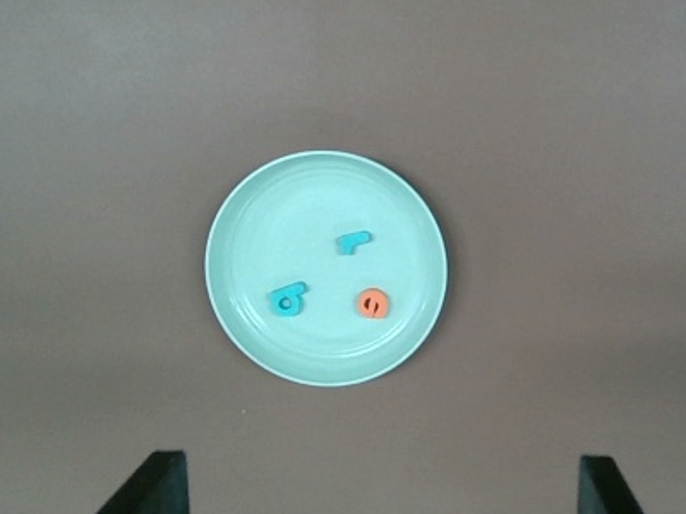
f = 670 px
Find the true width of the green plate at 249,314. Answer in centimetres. 19.9 cm
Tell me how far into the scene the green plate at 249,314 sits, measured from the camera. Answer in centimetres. 56.8 cm
